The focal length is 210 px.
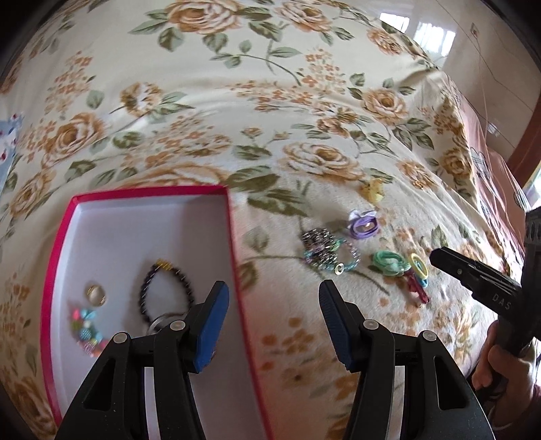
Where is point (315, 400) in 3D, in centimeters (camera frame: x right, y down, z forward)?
(4.0, 16.4, 15.2)

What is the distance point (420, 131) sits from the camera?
54.7 cm

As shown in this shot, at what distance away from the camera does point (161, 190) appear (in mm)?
229

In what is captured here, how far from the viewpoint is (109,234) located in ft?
0.655

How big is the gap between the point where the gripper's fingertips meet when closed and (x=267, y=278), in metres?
0.098

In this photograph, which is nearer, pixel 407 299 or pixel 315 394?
pixel 315 394

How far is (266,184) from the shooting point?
31.2cm

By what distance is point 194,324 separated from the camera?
0.248ft

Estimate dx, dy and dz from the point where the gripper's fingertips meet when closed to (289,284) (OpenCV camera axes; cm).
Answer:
(1.8, 2.4, 9.6)

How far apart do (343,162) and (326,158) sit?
0.034 m

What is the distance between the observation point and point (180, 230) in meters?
0.229

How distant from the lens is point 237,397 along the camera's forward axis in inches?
5.33

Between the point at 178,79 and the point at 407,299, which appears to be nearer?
the point at 407,299

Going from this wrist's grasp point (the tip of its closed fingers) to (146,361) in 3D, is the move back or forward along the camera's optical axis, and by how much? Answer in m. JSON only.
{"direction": "back", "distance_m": 0.071}

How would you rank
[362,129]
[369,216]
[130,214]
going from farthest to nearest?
1. [362,129]
2. [369,216]
3. [130,214]

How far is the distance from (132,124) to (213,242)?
1.175 ft

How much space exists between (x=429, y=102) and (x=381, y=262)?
73.8 cm

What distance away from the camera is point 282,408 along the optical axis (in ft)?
0.476

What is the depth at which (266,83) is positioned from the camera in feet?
1.442

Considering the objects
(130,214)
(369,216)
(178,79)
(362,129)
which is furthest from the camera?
(362,129)

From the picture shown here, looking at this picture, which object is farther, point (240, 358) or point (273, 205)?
point (273, 205)

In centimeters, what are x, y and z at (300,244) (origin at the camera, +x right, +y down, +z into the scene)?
(3.4, 1.7, 26.1)

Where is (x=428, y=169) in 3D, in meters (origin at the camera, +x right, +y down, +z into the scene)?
(0.502, -0.199, 0.523)

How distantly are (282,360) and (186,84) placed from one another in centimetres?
54.7

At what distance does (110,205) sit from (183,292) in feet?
0.522

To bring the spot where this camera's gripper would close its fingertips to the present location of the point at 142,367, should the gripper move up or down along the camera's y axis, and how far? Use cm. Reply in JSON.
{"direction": "down", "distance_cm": 2.0}

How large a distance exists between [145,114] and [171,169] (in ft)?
0.677
